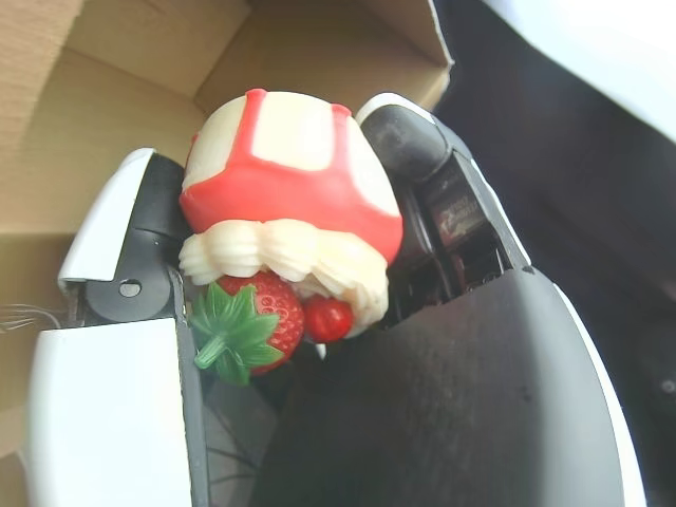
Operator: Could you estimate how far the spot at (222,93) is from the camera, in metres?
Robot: 0.283 m.
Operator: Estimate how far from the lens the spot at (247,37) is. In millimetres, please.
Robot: 273 mm.
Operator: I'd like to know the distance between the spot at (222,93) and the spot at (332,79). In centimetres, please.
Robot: 10.2 cm.
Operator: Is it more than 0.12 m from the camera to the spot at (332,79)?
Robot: Yes.
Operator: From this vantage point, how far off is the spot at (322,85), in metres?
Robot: 0.246 m.
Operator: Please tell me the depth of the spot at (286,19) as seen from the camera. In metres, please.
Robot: 0.257 m.
